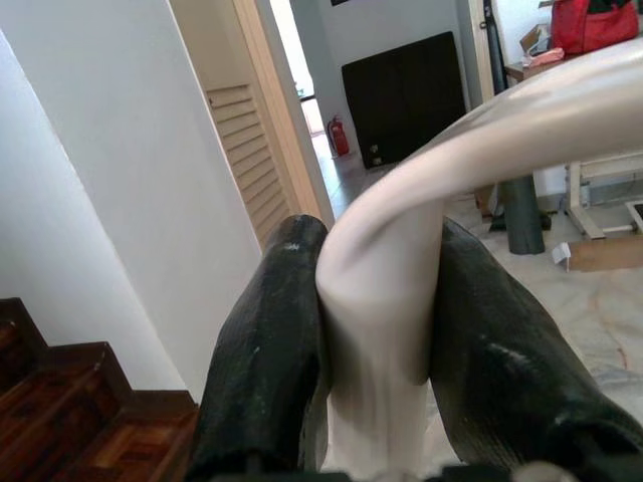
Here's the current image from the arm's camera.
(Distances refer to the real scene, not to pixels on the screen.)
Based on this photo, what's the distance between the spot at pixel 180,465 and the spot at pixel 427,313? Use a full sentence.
distance from the spot at pixel 180,465 to the spot at pixel 427,313 is roughly 105.6 centimeters
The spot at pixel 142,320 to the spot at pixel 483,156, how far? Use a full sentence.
A straight line from the spot at pixel 142,320 to the spot at pixel 483,156 would be 99.8 centimeters long.
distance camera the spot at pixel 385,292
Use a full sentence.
The camera is separated from the spot at pixel 385,292 by 6.1 centimeters.
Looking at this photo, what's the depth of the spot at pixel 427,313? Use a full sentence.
The spot at pixel 427,313 is at a depth of 6.6 centimeters.
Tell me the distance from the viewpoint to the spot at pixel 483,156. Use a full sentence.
As far as I can tell, the spot at pixel 483,156 is 6.4 centimeters from the camera.
